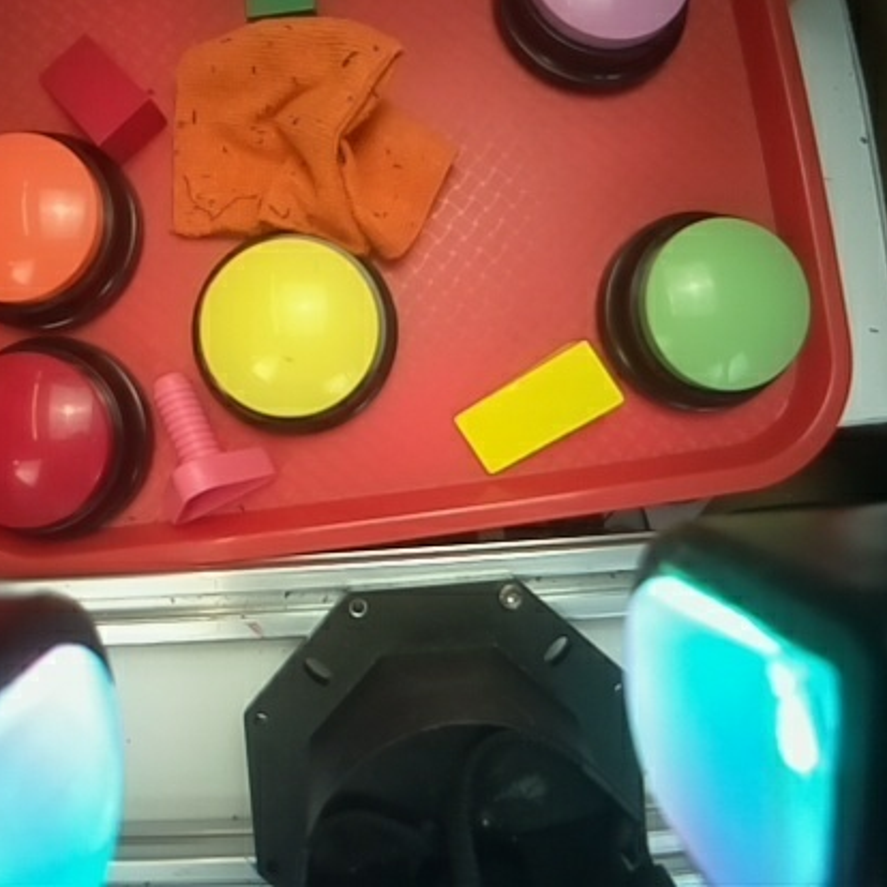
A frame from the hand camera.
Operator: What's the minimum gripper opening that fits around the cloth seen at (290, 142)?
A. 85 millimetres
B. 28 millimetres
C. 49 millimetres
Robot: A
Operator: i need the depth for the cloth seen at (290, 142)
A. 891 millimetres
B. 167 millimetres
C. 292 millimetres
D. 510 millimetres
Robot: C
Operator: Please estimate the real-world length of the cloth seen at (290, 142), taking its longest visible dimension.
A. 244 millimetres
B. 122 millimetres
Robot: B
